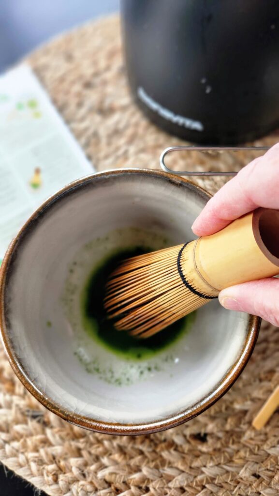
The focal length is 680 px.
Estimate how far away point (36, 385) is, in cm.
32.0
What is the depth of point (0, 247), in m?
0.430
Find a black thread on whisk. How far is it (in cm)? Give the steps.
Pixel: (185, 280)
Edge pixels: (178, 253), (205, 299)
Size in the image = sqrt((205 - 178)^2 + (299 - 253)^2) = 53 px
Physical size ≈ 2.6 cm
Distance from the camera = focal length * physical size / size in the image = 680 * 2.6 / 53 = 33.4 cm
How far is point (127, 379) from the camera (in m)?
0.368
